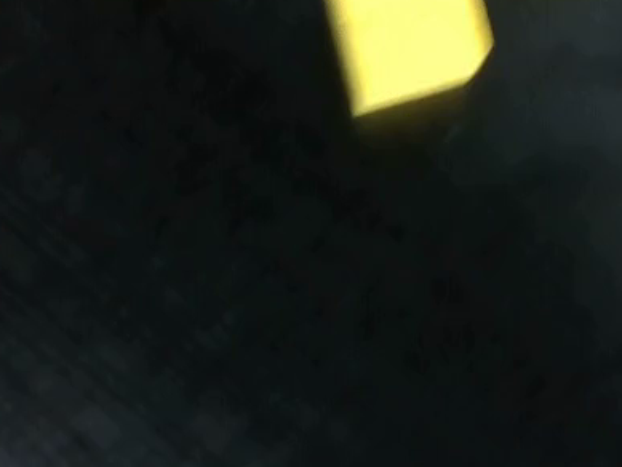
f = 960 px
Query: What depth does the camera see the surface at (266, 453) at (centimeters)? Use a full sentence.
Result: The surface at (266, 453) has a depth from the camera of 28.5 cm.
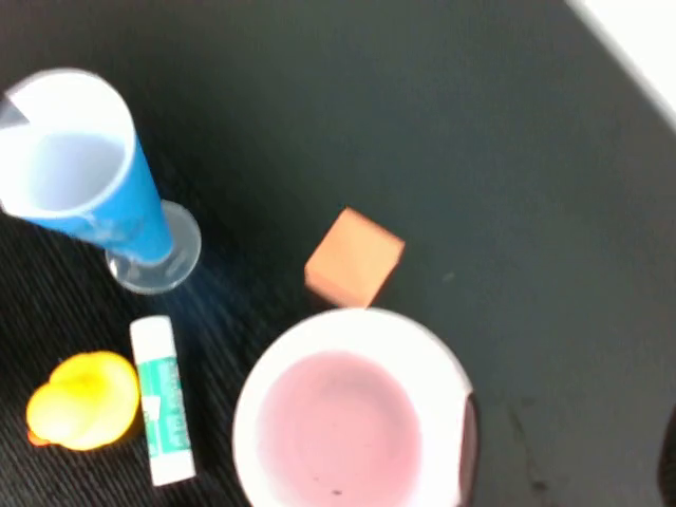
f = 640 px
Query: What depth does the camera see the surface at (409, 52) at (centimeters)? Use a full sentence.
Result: The surface at (409, 52) has a depth from the camera of 39.5 cm.
